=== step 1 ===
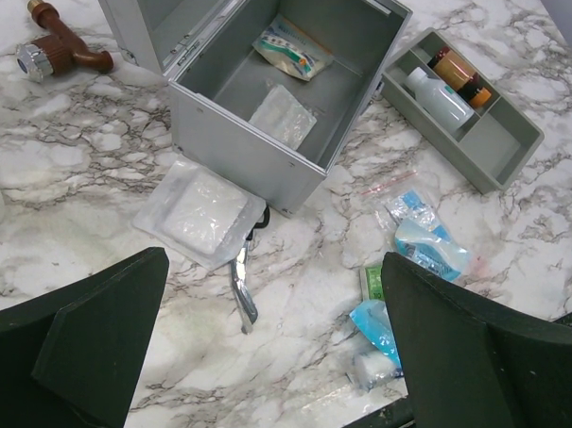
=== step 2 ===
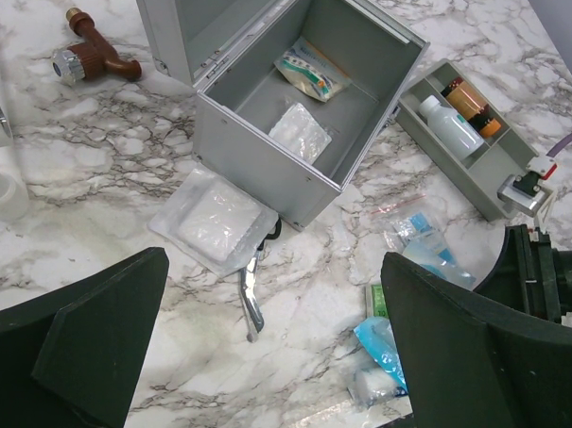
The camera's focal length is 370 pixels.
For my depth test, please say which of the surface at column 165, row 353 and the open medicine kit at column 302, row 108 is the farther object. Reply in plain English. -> Of the pair the surface at column 165, row 353 and the open medicine kit at column 302, row 108, the one farther out is the open medicine kit at column 302, row 108.
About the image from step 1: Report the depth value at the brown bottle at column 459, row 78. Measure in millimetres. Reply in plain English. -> The brown bottle at column 459, row 78 is at a depth of 522 mm.
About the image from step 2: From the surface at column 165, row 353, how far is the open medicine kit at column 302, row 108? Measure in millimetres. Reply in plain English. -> A string stretched from the surface at column 165, row 353 to the open medicine kit at column 302, row 108 would measure 325 mm.
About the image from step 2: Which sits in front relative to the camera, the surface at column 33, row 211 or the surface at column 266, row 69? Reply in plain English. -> Out of the surface at column 33, row 211 and the surface at column 266, row 69, closest to the camera is the surface at column 33, row 211.
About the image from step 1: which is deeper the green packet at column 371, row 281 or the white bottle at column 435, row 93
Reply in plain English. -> From the camera's viewpoint, the farther of the green packet at column 371, row 281 and the white bottle at column 435, row 93 is the white bottle.
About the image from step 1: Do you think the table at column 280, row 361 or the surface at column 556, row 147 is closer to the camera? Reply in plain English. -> From the camera's viewpoint, the closer of the table at column 280, row 361 and the surface at column 556, row 147 is the table at column 280, row 361.
